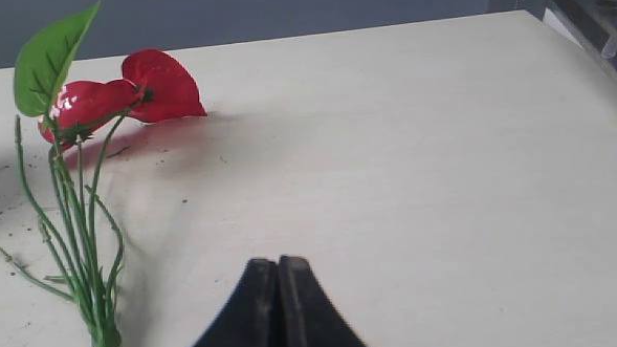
1. How far is the flower seen at 167,88 from my fingertips, in centimeters? Reply in plain English.
Straight-line range from the fingertips to the flower seen at 167,88: 39.4 cm.
